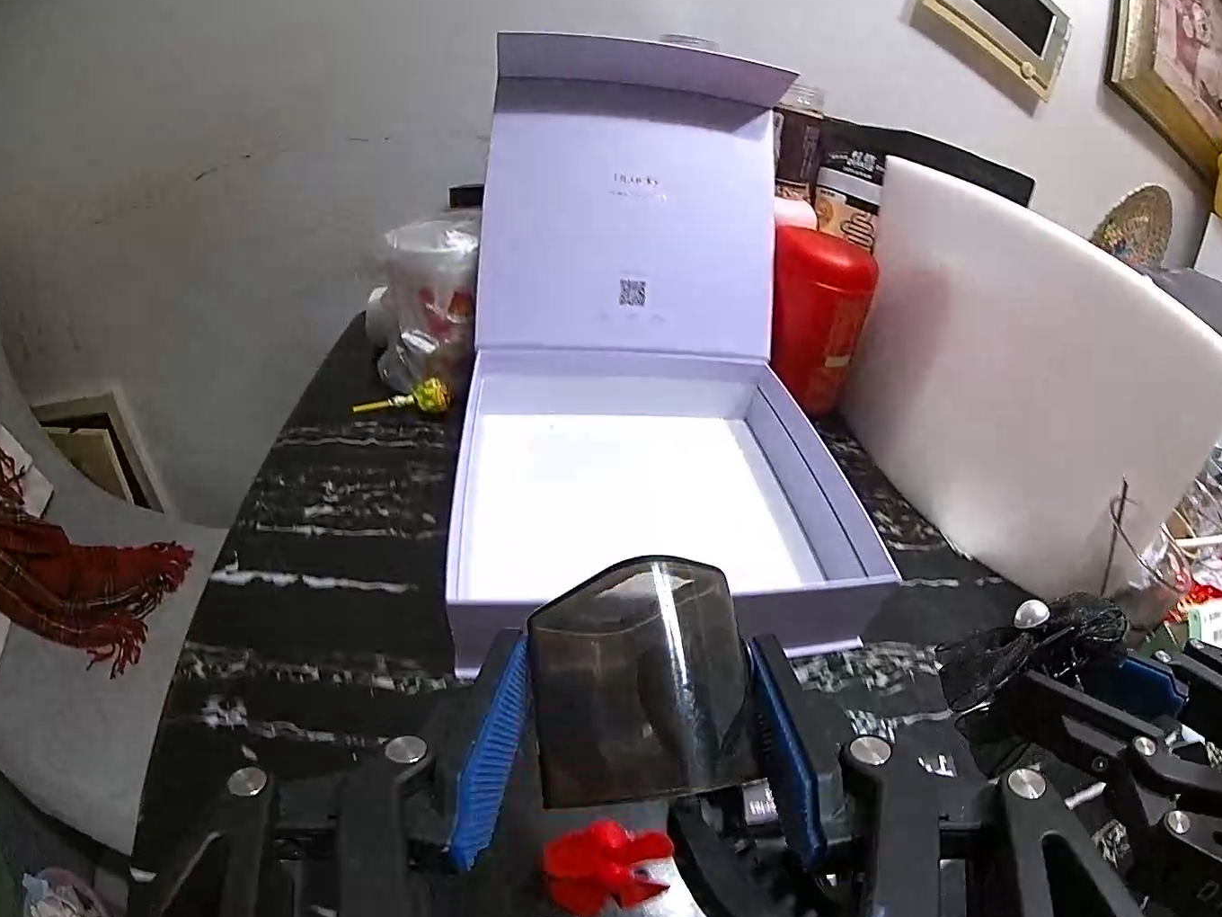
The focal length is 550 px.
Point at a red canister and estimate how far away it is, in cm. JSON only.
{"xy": [819, 324], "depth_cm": 40.6}
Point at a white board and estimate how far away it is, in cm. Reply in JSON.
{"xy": [1031, 378], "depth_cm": 29.4}
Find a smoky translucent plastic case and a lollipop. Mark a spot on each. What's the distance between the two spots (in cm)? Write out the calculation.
Smoky translucent plastic case: pixel (634, 685), depth ≈ 9.2 cm
Lollipop: pixel (420, 397), depth ≈ 39.7 cm
Difference in the image plane ≈ 19.7 cm
Depth difference = 39.7 - 9.2 = 30.5 cm
Straight-line distance = √(difference in the image plane² + depth difference²) = √(19.7² + 30.5²) = 36.3 cm
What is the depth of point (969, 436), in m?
0.347
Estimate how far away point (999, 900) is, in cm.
4.7
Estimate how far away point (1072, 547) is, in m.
0.298
